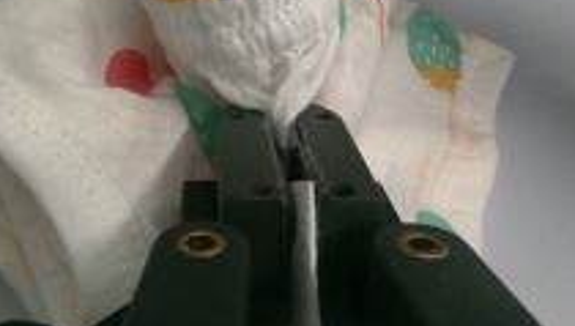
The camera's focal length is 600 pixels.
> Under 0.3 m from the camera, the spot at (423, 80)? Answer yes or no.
yes
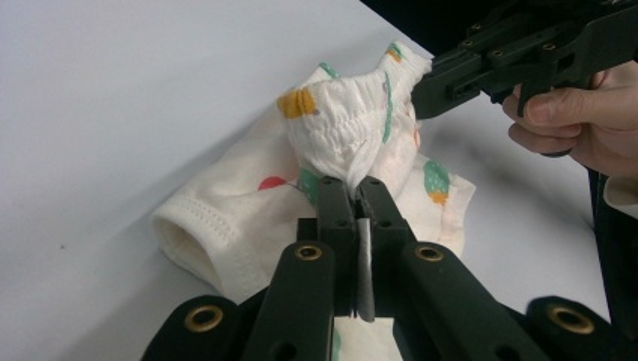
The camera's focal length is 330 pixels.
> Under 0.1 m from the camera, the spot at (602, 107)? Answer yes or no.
no
